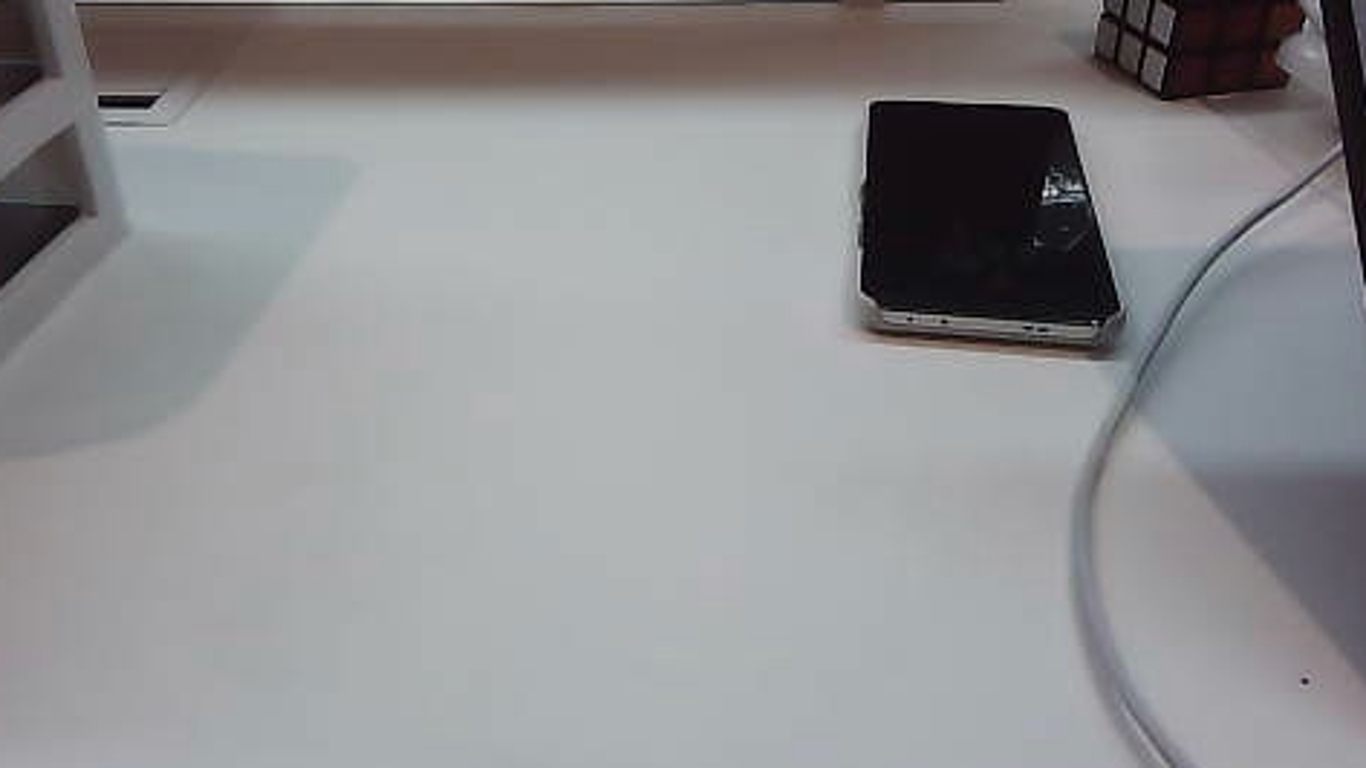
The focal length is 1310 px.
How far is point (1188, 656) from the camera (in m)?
0.296
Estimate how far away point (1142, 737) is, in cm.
27.8
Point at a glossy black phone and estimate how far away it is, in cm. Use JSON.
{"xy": [980, 223], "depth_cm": 44.3}
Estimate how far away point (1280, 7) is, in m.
0.523
